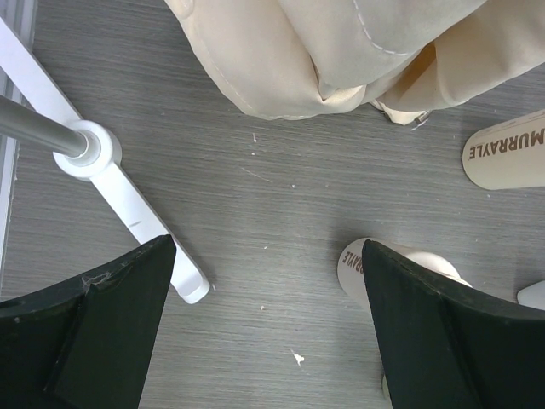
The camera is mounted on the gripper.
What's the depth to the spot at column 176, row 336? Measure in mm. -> 355 mm
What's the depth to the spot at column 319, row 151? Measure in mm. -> 365 mm
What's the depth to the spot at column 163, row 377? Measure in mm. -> 354 mm
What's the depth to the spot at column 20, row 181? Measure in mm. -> 346 mm
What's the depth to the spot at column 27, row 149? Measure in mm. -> 346 mm
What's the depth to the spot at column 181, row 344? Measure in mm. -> 355 mm
